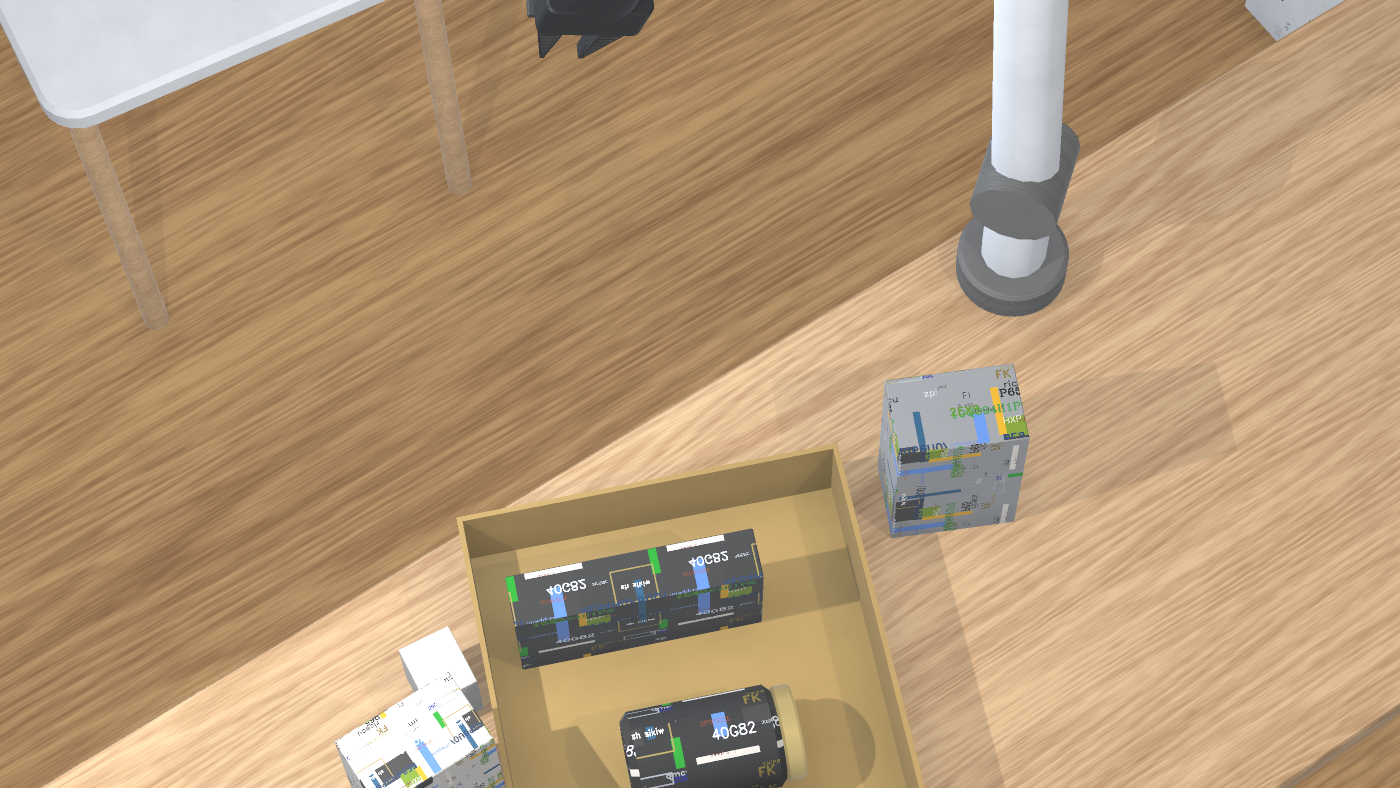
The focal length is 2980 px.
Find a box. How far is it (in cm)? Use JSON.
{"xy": [636, 598], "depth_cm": 222.0}
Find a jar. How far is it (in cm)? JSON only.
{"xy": [716, 741], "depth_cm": 219.6}
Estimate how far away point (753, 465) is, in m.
2.305
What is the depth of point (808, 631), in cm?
231.7
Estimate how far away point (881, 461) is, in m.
2.349
